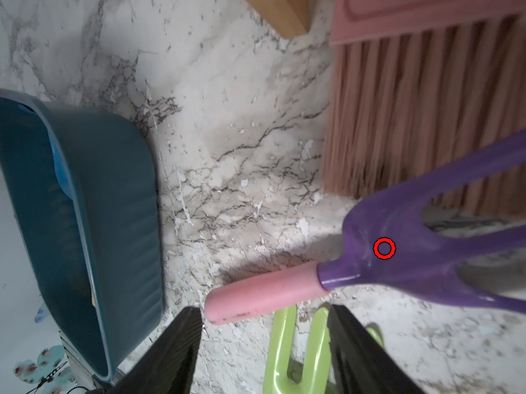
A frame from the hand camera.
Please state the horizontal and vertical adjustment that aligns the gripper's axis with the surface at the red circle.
Right by 5.0 centimetres, up by 3.1 centimetres.

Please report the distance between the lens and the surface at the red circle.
8.8 centimetres.

